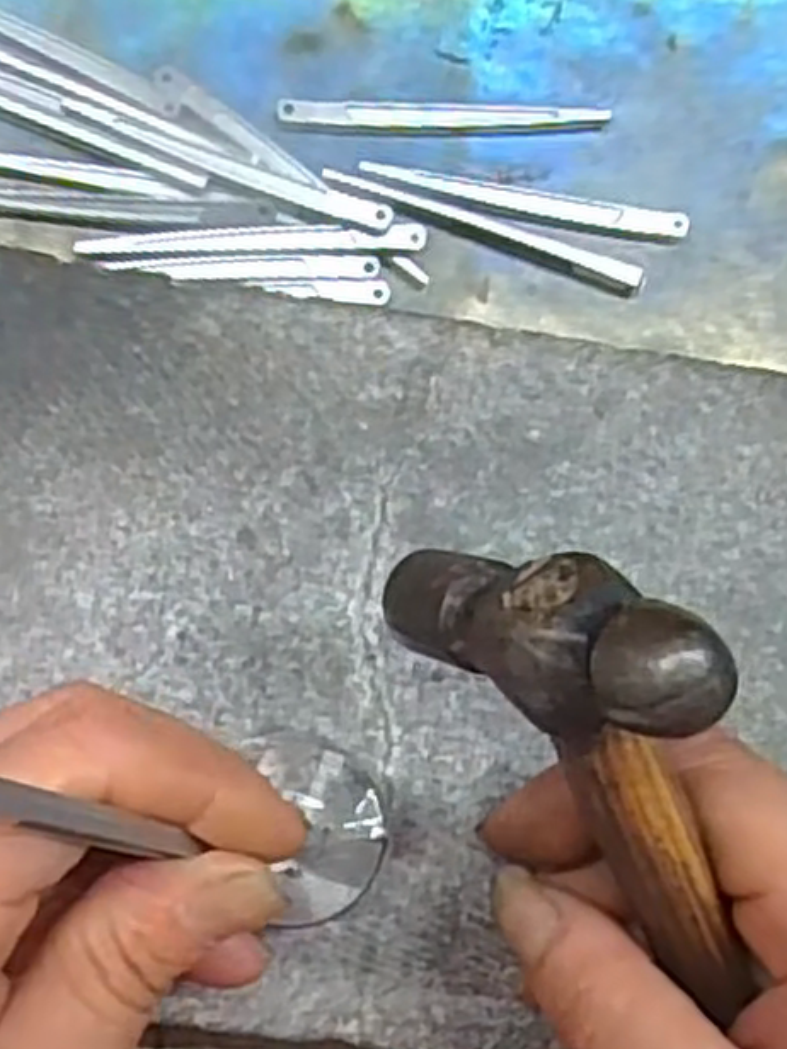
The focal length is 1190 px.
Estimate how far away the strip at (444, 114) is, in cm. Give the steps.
Endpoints: (275, 116), (611, 120)
True span ≈ 9.0 cm
Span in the image = √((611 − 275)² + (120 − 116)²) = 336 px
Depth = focal length × true span ÷ span in the image = 1190 × 9.0 ÷ 336 = 31.9 cm
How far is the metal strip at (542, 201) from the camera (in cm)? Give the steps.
Endpoints: (361, 173), (690, 227)
True span ≈ 8.9 cm
Span in the image = √((690 − 361)² + (227 − 173)²) = 333 px
Depth = focal length × true span ÷ span in the image = 1190 × 8.9 ÷ 333 = 31.8 cm
